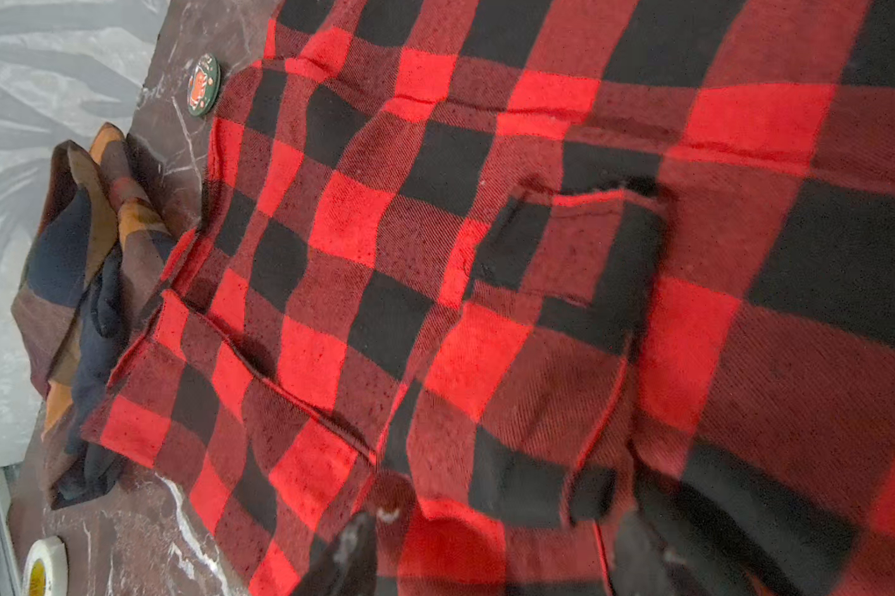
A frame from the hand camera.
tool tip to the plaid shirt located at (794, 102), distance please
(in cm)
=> ~14.3 centimetres.
